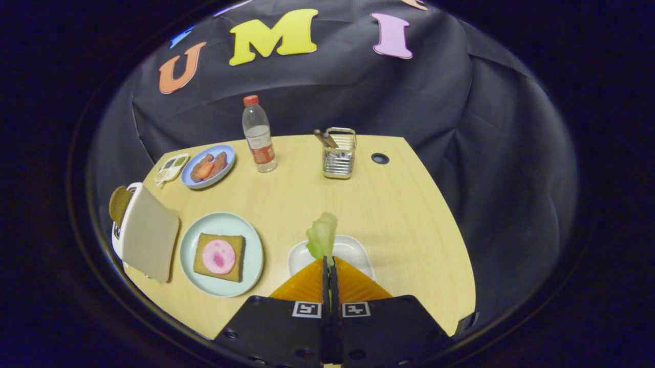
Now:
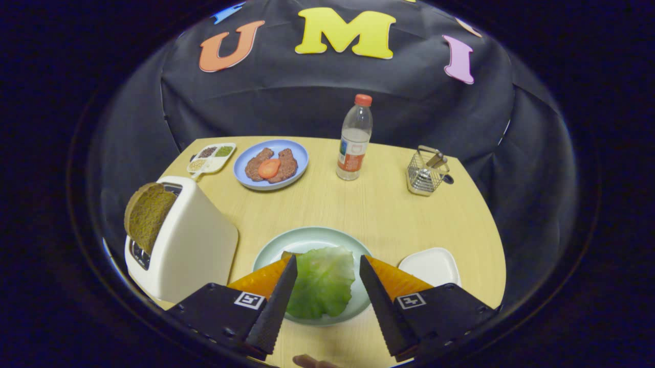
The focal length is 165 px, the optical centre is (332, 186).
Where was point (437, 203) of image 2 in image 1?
[358, 185]
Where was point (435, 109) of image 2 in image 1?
[373, 91]
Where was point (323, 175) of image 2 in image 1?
[246, 170]
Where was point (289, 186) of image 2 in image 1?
[217, 183]
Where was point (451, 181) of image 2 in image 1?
[386, 161]
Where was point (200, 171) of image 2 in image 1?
[162, 180]
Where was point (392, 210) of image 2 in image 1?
[299, 196]
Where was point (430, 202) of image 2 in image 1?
[348, 184]
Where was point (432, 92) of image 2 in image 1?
[365, 74]
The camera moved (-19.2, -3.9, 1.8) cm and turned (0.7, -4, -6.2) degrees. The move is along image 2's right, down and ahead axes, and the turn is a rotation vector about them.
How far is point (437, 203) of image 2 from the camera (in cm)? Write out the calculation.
In image 1: (358, 185)
Lens distortion: too large to triangulate
Depth ≈ 38.2 cm
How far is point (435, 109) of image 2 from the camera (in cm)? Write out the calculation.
In image 1: (373, 91)
Lens distortion: too large to triangulate
Depth ≈ 52.6 cm
